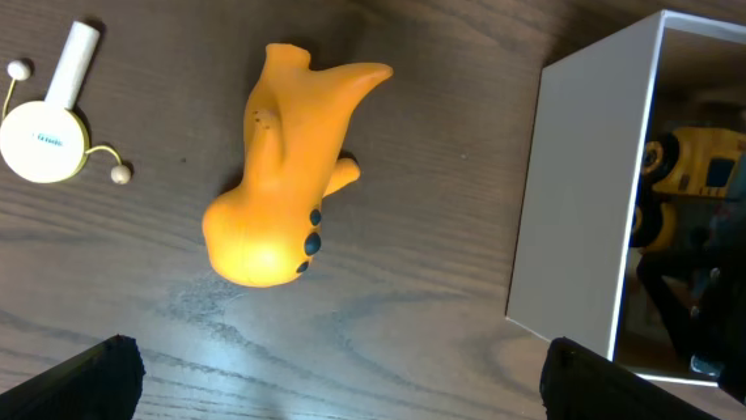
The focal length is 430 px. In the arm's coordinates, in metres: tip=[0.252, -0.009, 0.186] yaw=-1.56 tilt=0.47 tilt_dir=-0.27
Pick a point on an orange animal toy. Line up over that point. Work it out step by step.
Orange animal toy: at (261, 228)
Where the gripper would land: (297, 269)
Error right in the picture ≈ -0.021 m
Error up in the picture ≈ 0.023 m
Picture right, in the arm's axes = (cos(yaw), sin(yaw)) = (cos(-1.56), sin(-1.56)) = (0.011, -1.000)
Picture up, in the arm's axes = (-sin(yaw), cos(yaw)) = (1.000, 0.011)
Move = error right × picture right + error up × picture up = -0.021 × (0.011, -1.000) + 0.023 × (1.000, 0.011) = (0.023, 0.021) m
Target = tip + move = (0.252, -0.009) + (0.023, 0.021) = (0.275, 0.012) m
Distance to move = √(0.023² + 0.021²) = 0.031 m
Already lined up (within 0.02 m)? 0.031 ≥ 0.02, so no
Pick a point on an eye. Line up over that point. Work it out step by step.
Eye: at (313, 241)
Where the gripper would land: (297, 269)
Error right in the picture ≈ 0.008 m
Error up in the picture ≈ 0.016 m
Picture right, in the arm's axes = (cos(yaw), sin(yaw)) = (cos(-1.56), sin(-1.56)) = (0.011, -1.000)
Picture up, in the arm's axes = (-sin(yaw), cos(yaw)) = (1.000, 0.011)
Move = error right × picture right + error up × picture up = 0.008 × (0.011, -1.000) + 0.016 × (1.000, 0.011) = (0.016, -0.008) m
Target = tip + move = (0.252, -0.009) + (0.016, -0.008) = (0.268, -0.017) m
Distance to move = √(0.016² + (-0.008)²) = 0.018 m
Already lined up (within 0.02 m)? 0.018 < 0.02, so yes
